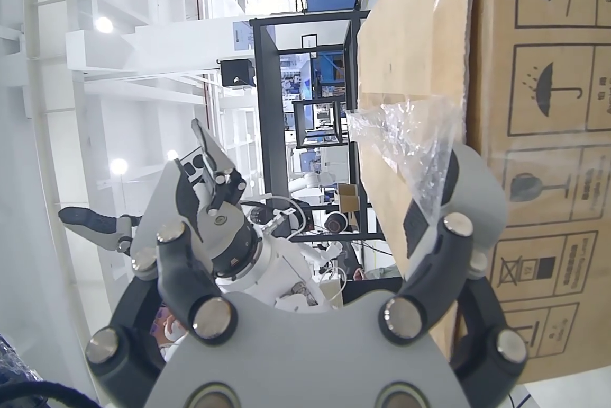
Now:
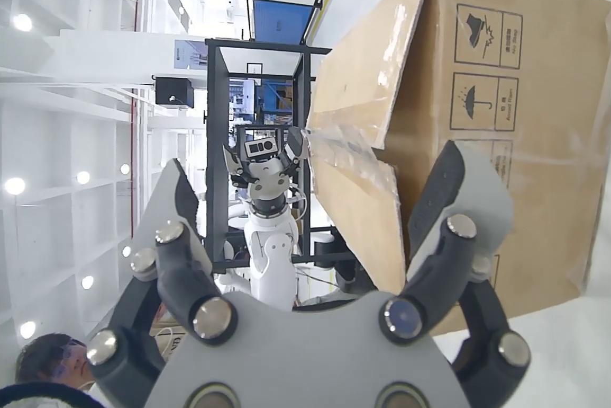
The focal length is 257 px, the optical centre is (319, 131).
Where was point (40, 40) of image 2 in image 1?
[121, 39]
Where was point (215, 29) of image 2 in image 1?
[270, 5]
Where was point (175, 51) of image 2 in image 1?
[234, 34]
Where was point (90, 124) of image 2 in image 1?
[175, 107]
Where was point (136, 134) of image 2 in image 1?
[211, 115]
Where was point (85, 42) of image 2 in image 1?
[159, 34]
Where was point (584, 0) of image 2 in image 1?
out of view
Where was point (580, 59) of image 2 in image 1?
out of view
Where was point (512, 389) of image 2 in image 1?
on the gripper
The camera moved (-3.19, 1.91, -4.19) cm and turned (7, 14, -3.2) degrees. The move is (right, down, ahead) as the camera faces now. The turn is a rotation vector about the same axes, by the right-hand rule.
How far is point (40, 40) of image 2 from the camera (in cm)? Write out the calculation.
In image 1: (121, 39)
Lens distortion: too large to triangulate
Estimated depth ~ 248.8 cm
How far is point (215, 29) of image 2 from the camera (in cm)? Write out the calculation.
In image 1: (270, 5)
Lens distortion: small
Without the rotation = (270, 5) rotated by (-7, -14, 3.2) degrees = (212, 30)
Parallax in x = 212 - 215 = -3 px, too small to triangulate
Estimated depth ~ 514.8 cm
